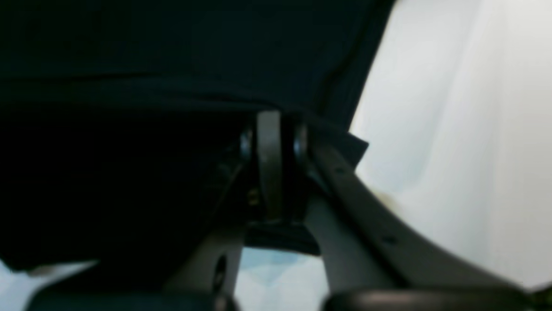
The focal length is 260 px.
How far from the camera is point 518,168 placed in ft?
0.778

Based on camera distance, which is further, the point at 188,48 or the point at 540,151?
the point at 540,151

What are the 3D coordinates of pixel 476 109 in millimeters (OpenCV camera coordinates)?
(181, -41, 226)

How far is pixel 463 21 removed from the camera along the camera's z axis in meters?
0.222

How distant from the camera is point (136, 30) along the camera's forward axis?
6.52 inches

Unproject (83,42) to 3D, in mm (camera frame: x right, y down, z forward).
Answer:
(-119, -70, 160)

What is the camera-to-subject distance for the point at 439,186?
218 mm

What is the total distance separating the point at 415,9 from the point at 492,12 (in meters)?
0.086

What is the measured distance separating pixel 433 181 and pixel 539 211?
130mm

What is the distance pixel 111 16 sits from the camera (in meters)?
0.163

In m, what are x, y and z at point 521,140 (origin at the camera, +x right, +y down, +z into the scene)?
(0.235, -0.014, 0.238)

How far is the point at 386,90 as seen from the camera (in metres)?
0.207

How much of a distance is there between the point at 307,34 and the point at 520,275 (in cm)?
29.5

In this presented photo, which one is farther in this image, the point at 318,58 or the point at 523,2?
the point at 523,2

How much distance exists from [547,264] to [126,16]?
1.376 feet

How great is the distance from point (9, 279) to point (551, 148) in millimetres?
446

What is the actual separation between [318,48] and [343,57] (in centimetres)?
2.1

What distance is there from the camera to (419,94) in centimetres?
21.4

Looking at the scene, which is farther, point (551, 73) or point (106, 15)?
point (551, 73)

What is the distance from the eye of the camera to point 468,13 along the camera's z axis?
0.223m

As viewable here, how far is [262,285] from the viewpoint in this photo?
0.609 feet
